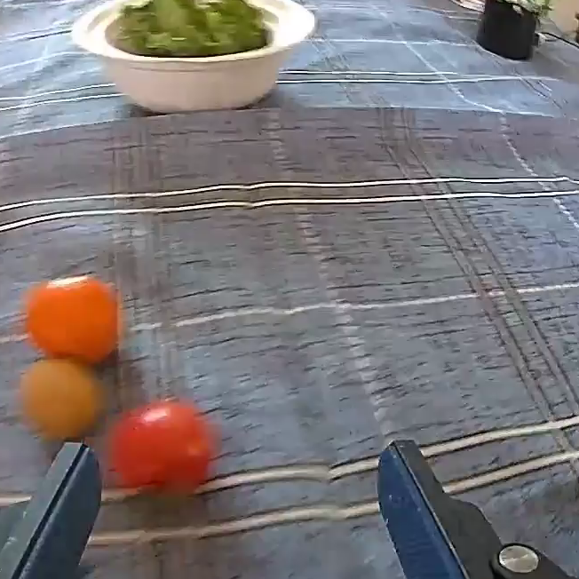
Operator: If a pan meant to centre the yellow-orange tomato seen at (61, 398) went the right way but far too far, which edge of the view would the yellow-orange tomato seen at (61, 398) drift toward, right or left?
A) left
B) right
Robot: B) right
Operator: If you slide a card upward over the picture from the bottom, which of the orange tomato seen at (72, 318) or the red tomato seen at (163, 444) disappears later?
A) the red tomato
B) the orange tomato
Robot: B) the orange tomato
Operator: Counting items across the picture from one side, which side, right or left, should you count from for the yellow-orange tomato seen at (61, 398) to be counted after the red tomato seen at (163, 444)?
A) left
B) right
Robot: B) right
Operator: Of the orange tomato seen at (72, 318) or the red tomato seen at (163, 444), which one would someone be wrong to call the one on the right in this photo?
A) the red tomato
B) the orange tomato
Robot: B) the orange tomato
